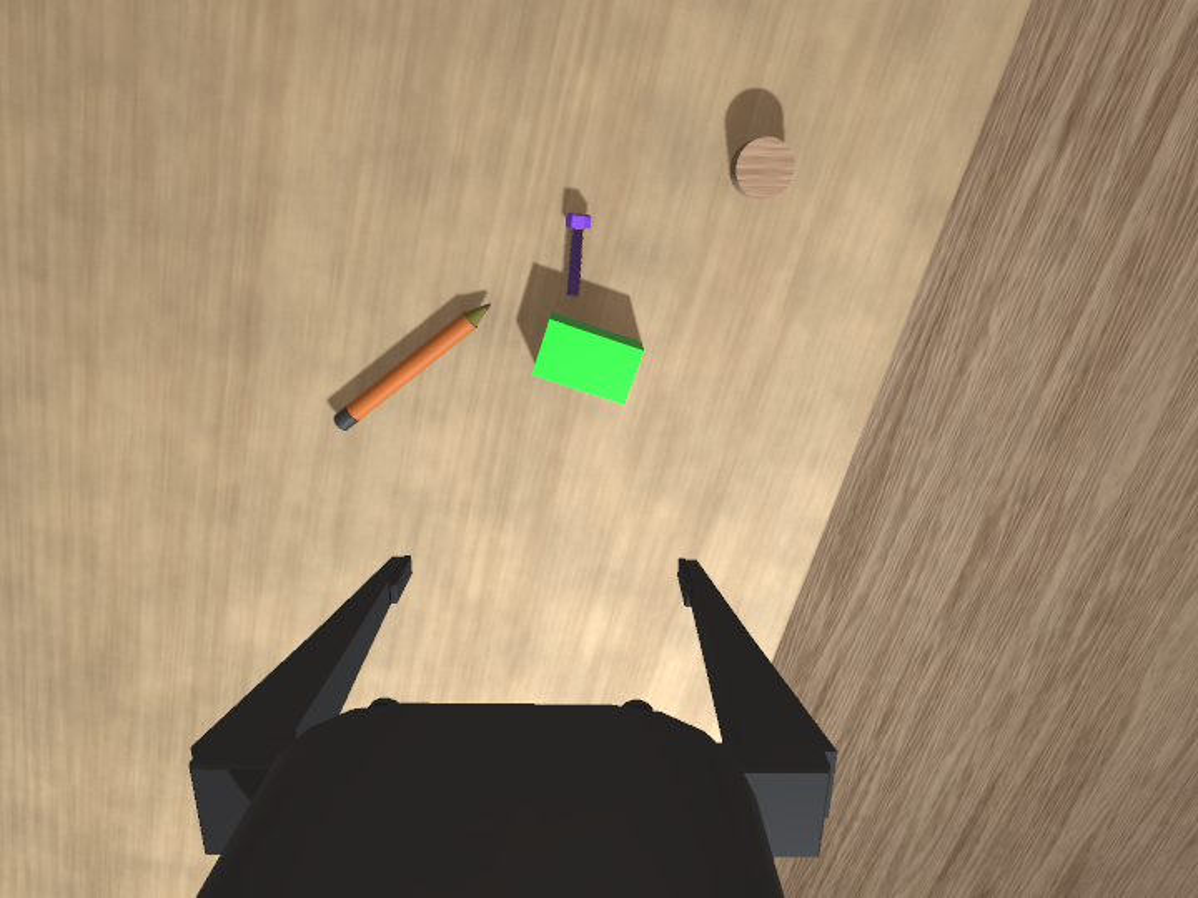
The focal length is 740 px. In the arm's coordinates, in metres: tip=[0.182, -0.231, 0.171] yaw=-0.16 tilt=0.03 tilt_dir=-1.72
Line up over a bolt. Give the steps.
Bolt: at (576, 250)
Where the gripper would land: (572, 343)
Gap right in the image ≈ 0.002 m
Gap up in the image ≈ 0.051 m
Image right, in the arm's axes = (cos(yaw), sin(yaw)) = (cos(-0.16), sin(-0.16)) = (0.987, -0.159)
Image up, in the arm's axes = (-sin(yaw), cos(yaw)) = (0.159, 0.987)
Move = gap right × image right + gap up × image up = 0.002 × (0.987, -0.159) + 0.051 × (0.159, 0.987) = (0.010, 0.050) m
New position = tip + move = (0.182, -0.231) + (0.010, 0.050) = (0.192, -0.181) m
Length of the move = √(0.010² + 0.050²) = 0.051 m
Lined up to begin with (within 0.02 m)? 0.051 ≥ 0.02, so no
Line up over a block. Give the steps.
Block: at (588, 358)
Where the gripper would land: (572, 343)
Gap right in the image ≈ 0.009 m
Gap up in the image ≈ -0.009 m
Image right, in the arm's axes = (cos(yaw), sin(yaw)) = (cos(-0.16), sin(-0.16)) = (0.987, -0.159)
Image up, in the arm's axes = (-sin(yaw), cos(yaw)) = (0.159, 0.987)
Move = gap right × image right + gap up × image up = 0.009 × (0.987, -0.159) + (-0.009) × (0.159, 0.987) = (0.007, -0.010) m
New position = tip + move = (0.182, -0.231) + (0.007, -0.010) = (0.189, -0.241) m
Length of the move = √(0.007² + (-0.010)²) = 0.012 m
Lined up to begin with (within 0.02 m)? 0.012 < 0.02, so yes
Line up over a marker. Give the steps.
Marker: at (410, 368)
Where the gripper would land: (572, 343)
Gap right in the image ≈ -0.099 m
Gap up in the image ≈ -0.019 m
Image right, in the arm's axes = (cos(yaw), sin(yaw)) = (cos(-0.16), sin(-0.16)) = (0.987, -0.159)
Image up, in the arm's axes = (-sin(yaw), cos(yaw)) = (0.159, 0.987)
Move = gap right × image right + gap up × image up = -0.099 × (0.987, -0.159) + (-0.019) × (0.159, 0.987) = (-0.101, -0.003) m
New position = tip + move = (0.182, -0.231) + (-0.101, -0.003) = (0.081, -0.234) m
Length of the move = √((-0.101)² + (-0.003)²) = 0.101 m
Lined up to begin with (within 0.02 m)? 0.101 ≥ 0.02, so no
